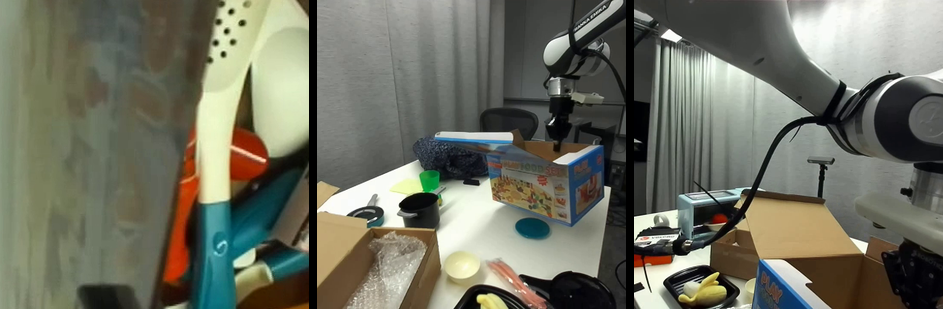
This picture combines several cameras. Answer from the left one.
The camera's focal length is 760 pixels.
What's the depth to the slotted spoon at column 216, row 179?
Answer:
approx. 11.6 in
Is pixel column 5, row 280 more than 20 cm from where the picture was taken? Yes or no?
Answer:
yes
